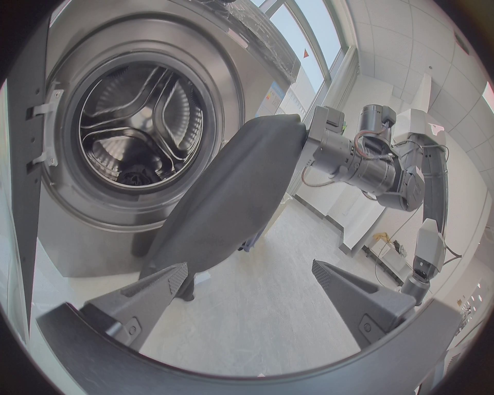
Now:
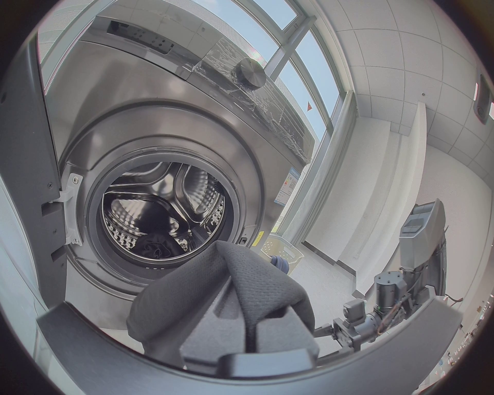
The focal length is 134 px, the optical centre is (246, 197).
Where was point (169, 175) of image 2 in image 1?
[148, 108]
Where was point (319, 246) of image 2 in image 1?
[309, 200]
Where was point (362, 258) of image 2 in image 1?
[350, 215]
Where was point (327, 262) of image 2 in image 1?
[316, 216]
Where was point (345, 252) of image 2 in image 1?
[335, 207]
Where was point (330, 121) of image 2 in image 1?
[328, 73]
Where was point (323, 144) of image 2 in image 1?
[320, 94]
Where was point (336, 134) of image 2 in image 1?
[334, 86]
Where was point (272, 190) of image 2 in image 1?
[252, 102]
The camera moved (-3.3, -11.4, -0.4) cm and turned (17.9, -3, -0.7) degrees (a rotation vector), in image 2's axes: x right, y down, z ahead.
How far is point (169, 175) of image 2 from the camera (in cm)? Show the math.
In image 1: (148, 108)
Lens distortion: too large to triangulate
Depth by eye: about 43.8 cm
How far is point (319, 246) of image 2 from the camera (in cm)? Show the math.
In image 1: (309, 200)
Lens distortion: too large to triangulate
Depth by eye: about 213.8 cm
